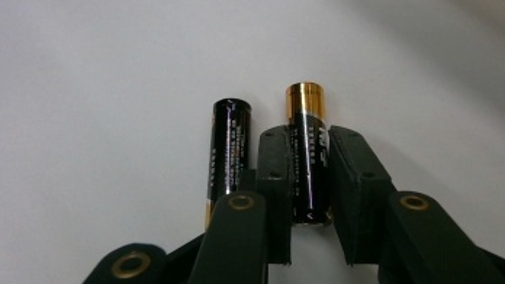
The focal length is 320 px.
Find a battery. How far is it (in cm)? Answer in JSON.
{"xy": [308, 134], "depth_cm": 9.0}
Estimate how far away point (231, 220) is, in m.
0.064
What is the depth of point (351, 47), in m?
0.131
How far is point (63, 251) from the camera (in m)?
0.106
